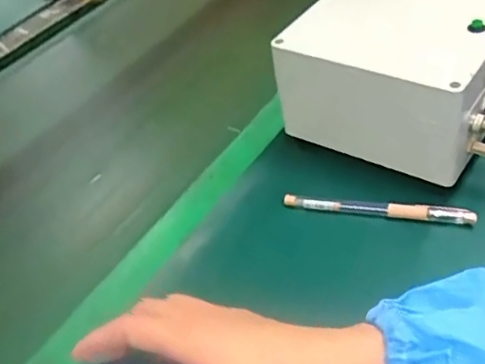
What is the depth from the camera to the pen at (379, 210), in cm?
45.9
